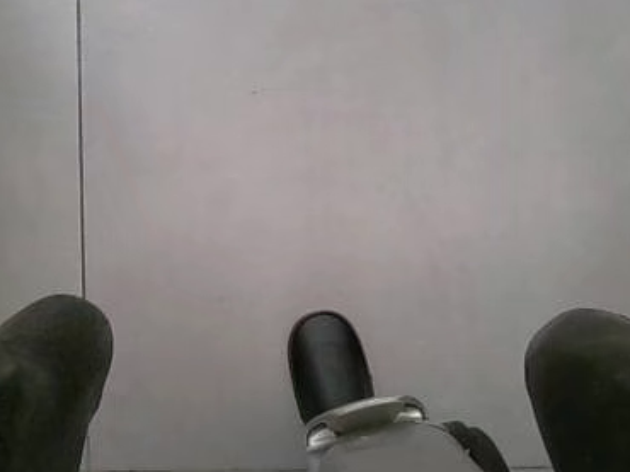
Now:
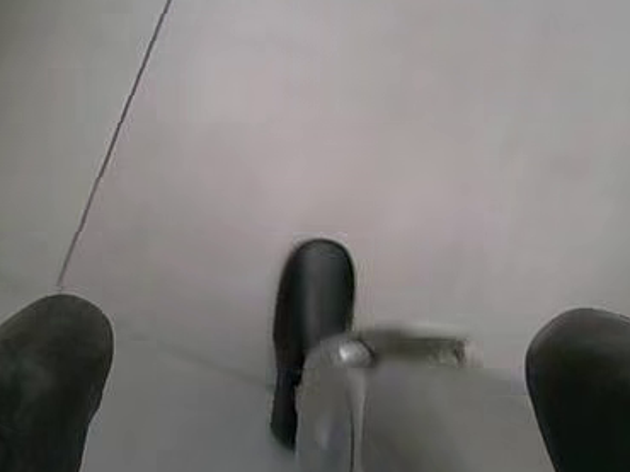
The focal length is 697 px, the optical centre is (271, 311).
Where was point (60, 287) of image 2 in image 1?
hidden
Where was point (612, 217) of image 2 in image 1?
[570, 187]
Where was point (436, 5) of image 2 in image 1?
[331, 51]
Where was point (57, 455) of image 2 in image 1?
on the gripper
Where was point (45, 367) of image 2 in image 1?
on the gripper
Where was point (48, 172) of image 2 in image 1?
hidden
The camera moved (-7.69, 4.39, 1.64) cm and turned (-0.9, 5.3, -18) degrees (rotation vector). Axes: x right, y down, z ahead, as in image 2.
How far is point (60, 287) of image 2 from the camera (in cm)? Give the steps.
In image 1: hidden, so can't triangulate
Depth ~ 61.1 cm
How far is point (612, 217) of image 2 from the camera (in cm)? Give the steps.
In image 1: (570, 187)
Lens distortion: small
With the camera's turn undone = (570, 187) rotated by (0.9, -5.3, 18) degrees = (522, 266)
Disparity in x = 522 - 612 = -90 px
Pixels from centre = 522 - 271 = 251 px
Depth = (focal length * move right - pixels from centre * move ahead) / disparity = (697 * (-7.69) - 251 * 1.64) / (-90) = (-5359.93 - 411.64) / (-90) = -5771.57 / (-90) = 64.1 cm
